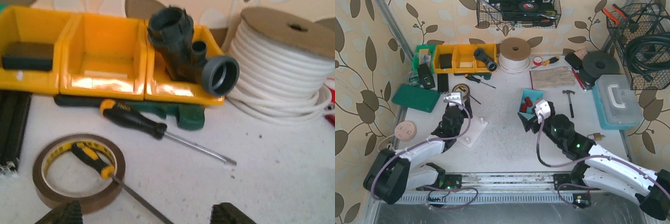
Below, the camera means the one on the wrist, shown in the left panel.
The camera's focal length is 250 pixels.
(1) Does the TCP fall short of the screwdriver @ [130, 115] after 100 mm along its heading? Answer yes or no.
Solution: Yes
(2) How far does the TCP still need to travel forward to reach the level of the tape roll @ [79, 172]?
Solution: Approximately 6.7 in
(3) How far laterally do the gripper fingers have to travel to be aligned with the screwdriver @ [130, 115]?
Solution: Left: 1.0 in
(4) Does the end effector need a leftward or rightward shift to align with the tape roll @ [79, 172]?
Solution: Left
